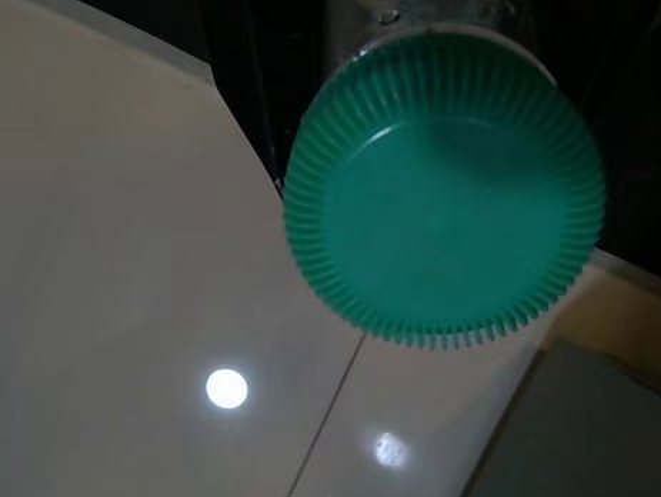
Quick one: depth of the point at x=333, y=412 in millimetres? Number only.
629
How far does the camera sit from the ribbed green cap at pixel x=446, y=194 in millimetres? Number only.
64
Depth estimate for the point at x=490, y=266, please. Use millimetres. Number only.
68
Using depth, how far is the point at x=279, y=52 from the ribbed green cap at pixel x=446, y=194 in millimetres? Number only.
28
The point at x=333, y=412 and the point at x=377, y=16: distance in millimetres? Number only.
594
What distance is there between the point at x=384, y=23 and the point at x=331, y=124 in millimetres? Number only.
21
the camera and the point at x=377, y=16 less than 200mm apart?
Yes
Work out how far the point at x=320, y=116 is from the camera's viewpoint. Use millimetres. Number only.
64
